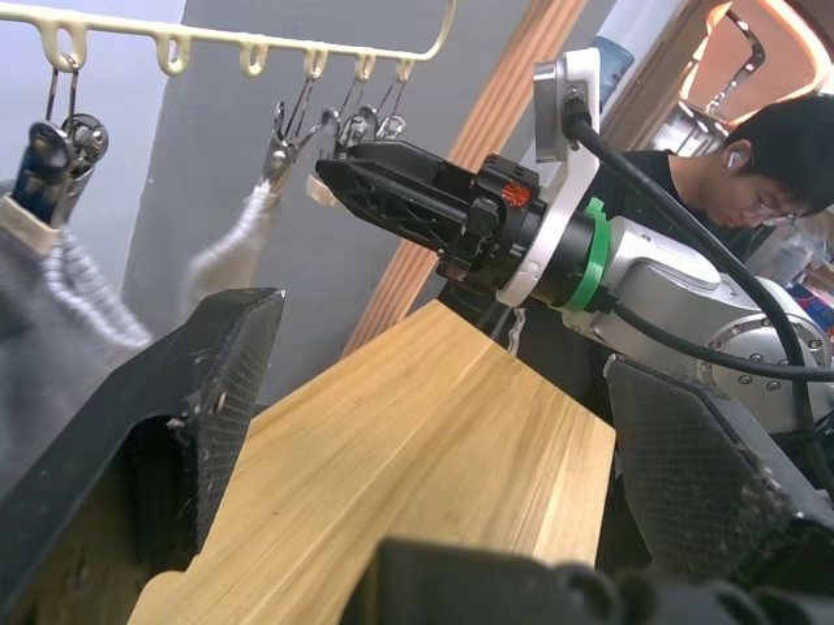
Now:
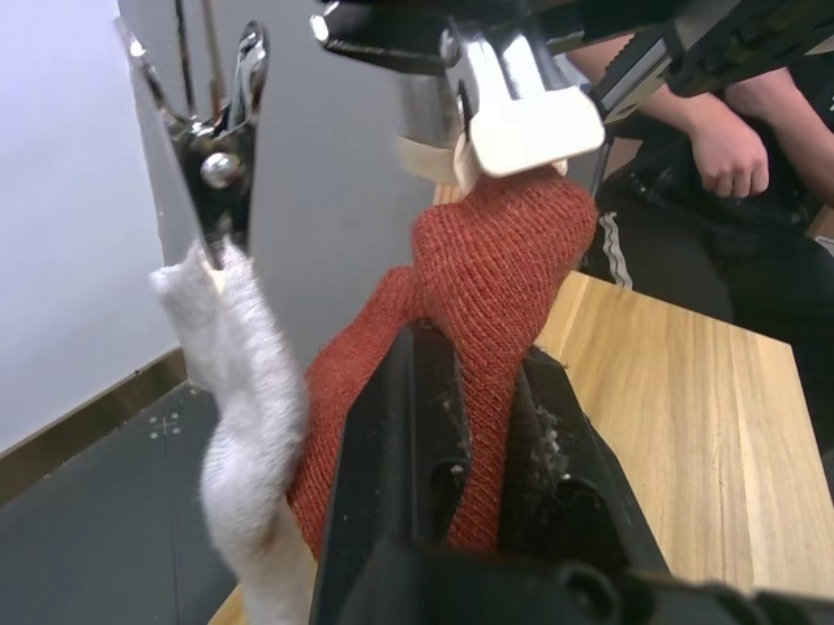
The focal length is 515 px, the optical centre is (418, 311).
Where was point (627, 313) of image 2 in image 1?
[512, 374]
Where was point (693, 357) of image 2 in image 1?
[547, 416]
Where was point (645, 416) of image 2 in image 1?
[501, 442]
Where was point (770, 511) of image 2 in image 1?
[559, 519]
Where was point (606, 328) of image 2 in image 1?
[494, 379]
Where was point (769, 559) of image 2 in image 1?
[547, 543]
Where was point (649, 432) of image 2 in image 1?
[500, 452]
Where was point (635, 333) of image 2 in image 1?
[513, 389]
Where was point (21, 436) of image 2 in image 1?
out of view
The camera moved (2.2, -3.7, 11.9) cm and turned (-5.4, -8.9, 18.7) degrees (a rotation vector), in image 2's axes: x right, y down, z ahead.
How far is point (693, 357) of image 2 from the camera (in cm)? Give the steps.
In image 1: (547, 416)
Lens distortion: small
Corrected for the turn = (547, 416) rotated by (5.4, 8.9, -18.7) degrees = (654, 309)
Shift in y = 309 - 357 = -48 px
Pixels from centre = 309 - 311 = -2 px
Depth = (focal length * move down - pixels from centre * move ahead) / shift = (515 * (-3.7) - (-2) * 11.9) / (-48) = (-1905.5 - (-23.8)) / (-48) = -1881.7 / (-48) = 39.2 cm
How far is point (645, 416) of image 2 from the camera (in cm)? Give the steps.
In image 1: (501, 442)
Lens distortion: small
Corrected for the turn = (501, 442) rotated by (5.4, 8.9, -18.7) degrees = (614, 349)
Shift in y = 349 - 416 = -67 px
Pixels from centre = 349 - 311 = 38 px
Depth = (focal length * move down - pixels from centre * move ahead) / shift = (515 * (-3.7) - 38 * 11.9) / (-67) = (-1905.5 - 452.2) / (-67) = -2357.7 / (-67) = 35.2 cm
